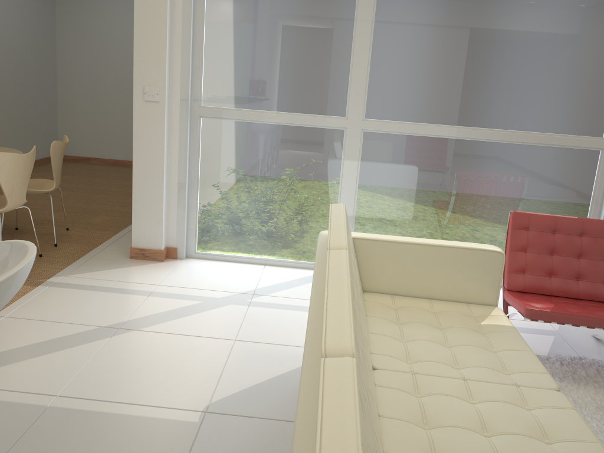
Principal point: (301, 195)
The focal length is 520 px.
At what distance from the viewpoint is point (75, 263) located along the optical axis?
13.4ft

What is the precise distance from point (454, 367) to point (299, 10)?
2879mm

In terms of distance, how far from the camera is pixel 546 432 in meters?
1.74

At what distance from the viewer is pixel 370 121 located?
4.10 meters

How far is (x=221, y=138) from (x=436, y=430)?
3.00 meters

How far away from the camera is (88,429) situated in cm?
222

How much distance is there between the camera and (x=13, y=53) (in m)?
7.12

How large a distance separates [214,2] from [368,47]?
4.04 ft

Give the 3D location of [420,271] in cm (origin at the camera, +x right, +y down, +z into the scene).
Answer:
(62, 40, 274)

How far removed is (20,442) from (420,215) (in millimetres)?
3096

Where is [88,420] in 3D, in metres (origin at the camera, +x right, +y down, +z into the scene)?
(-0.93, 0.98, 2.27)

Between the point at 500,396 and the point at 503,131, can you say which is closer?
the point at 500,396

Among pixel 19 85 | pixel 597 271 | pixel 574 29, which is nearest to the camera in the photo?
pixel 597 271

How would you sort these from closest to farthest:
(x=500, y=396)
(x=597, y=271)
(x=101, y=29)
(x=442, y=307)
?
(x=500, y=396), (x=442, y=307), (x=597, y=271), (x=101, y=29)

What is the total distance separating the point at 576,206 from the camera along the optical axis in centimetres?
413

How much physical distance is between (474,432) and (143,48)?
11.2ft

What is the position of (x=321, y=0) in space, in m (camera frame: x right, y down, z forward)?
(0.15, -1.47, 3.95)

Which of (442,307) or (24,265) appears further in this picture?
(442,307)

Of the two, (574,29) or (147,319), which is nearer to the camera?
(147,319)

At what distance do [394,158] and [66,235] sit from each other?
3.03m

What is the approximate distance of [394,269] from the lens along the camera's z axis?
2.75 meters

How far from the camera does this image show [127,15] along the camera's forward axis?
800 centimetres

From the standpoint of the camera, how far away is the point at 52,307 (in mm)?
3314
